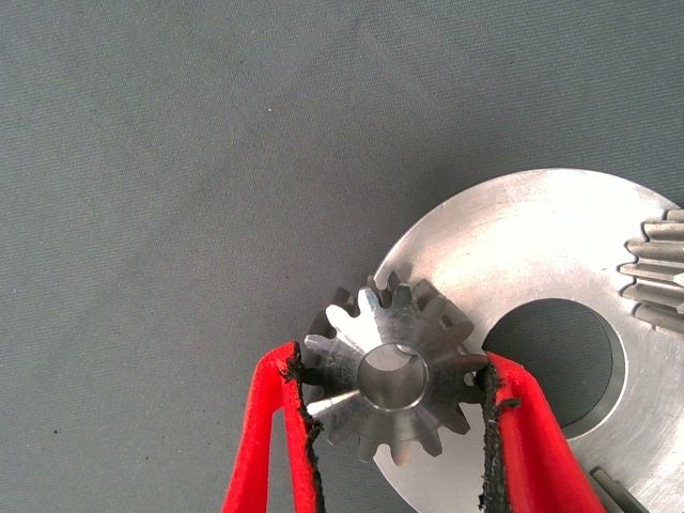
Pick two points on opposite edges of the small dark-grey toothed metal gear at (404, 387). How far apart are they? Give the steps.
Real size ≈ 3.6 cm
Edge pixels: (345, 304), (439, 437)
Size in the image = √((439 − 345)² + (437 − 304)²) = 163 px
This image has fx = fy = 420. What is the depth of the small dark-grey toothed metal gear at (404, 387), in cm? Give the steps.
Depth = focal length × real size / size in the image = 420 × 3.6 / 163 = 9.3 cm
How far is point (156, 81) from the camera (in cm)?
14.5
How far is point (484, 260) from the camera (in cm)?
13.7
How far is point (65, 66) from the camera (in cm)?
14.7
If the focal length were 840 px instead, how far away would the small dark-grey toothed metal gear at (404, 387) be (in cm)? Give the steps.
Depth = focal length × real size / size in the image = 840 × 3.6 / 163 = 18.6 cm
